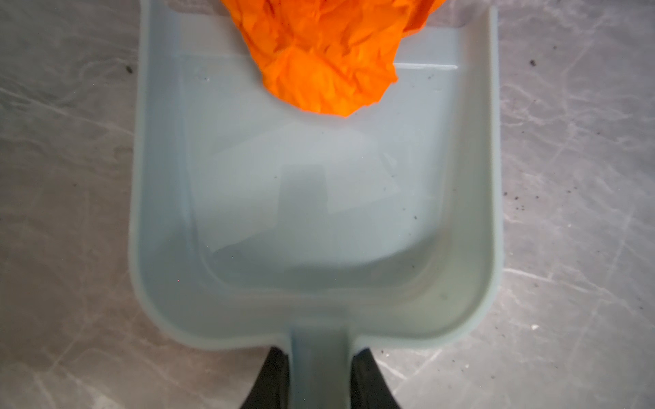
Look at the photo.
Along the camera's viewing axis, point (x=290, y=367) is 6.9 cm out.
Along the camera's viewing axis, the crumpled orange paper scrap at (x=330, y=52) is 7.9 cm out.
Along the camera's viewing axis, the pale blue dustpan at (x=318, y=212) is 9.8 cm out.
